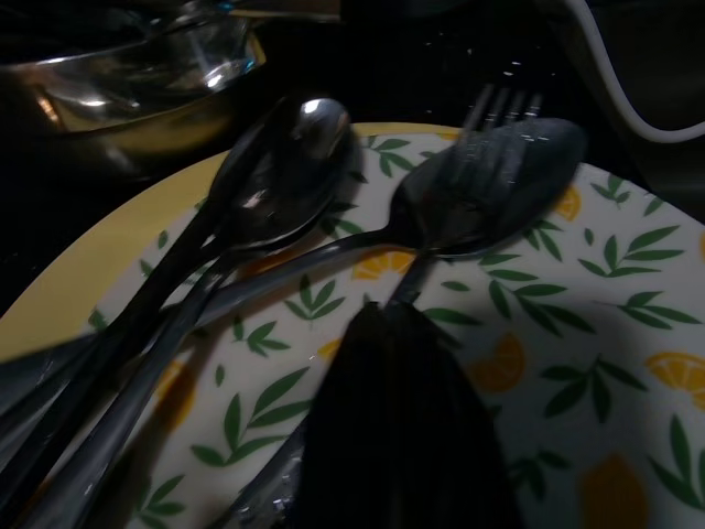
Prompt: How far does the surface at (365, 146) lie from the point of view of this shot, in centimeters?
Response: The depth is 16.1 centimeters.

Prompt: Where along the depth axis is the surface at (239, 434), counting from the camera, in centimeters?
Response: Depth: 11.1 centimeters.

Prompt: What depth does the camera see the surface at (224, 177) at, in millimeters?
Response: Roughly 132 millimeters.

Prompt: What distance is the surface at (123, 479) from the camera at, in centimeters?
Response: 10.3 centimeters from the camera.

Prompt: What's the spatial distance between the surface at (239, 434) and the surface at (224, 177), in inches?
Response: About 2.9 inches apart.

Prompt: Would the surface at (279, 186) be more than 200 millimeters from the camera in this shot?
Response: No.

